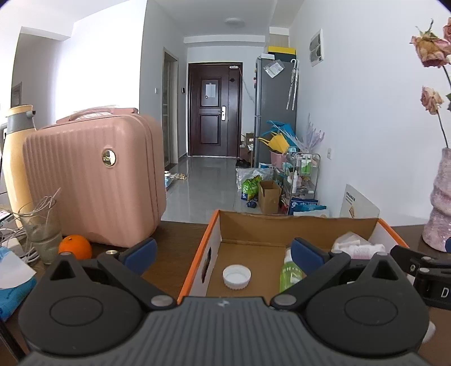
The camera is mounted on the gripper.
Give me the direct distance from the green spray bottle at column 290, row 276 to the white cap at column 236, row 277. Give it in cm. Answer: 7.5 centimetres
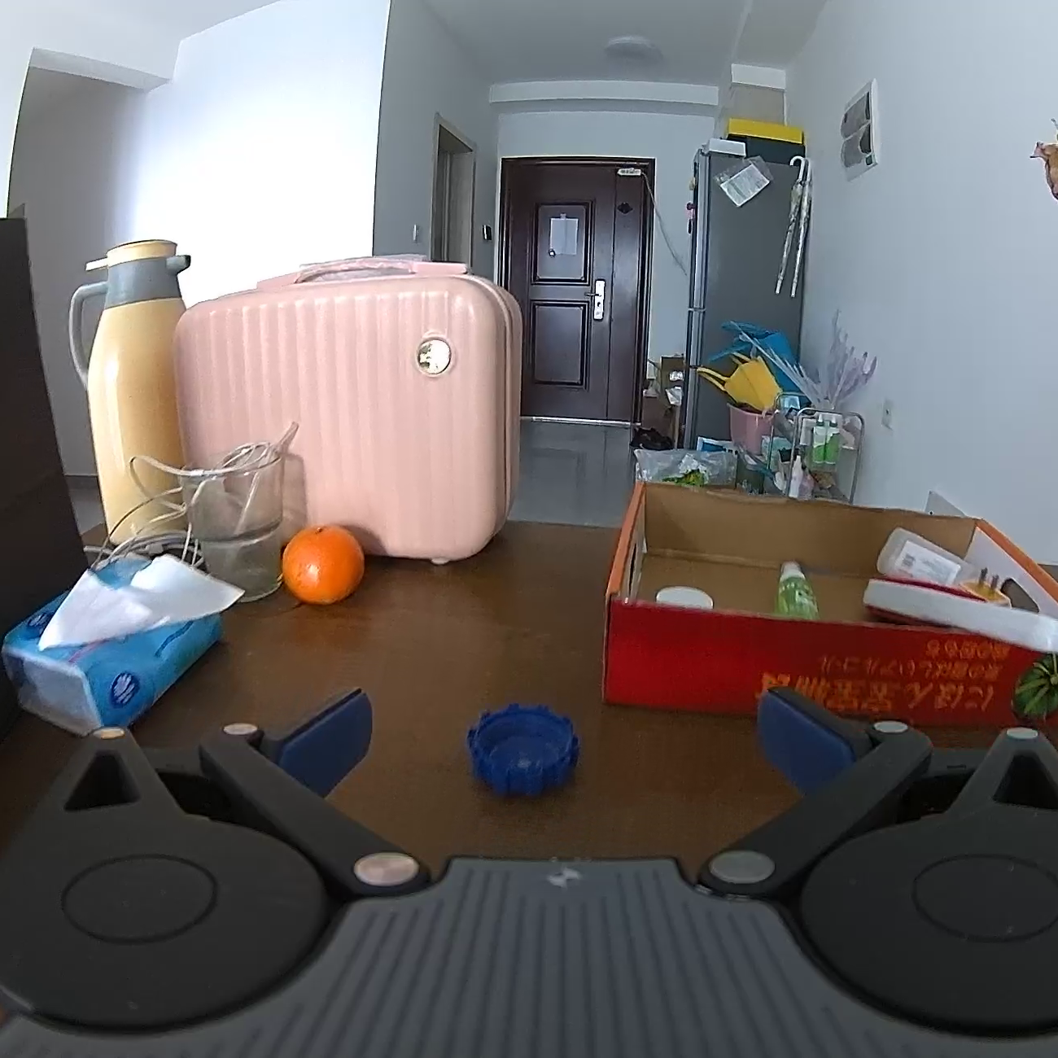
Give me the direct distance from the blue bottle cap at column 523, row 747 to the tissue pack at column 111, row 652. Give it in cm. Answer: 23.5 centimetres
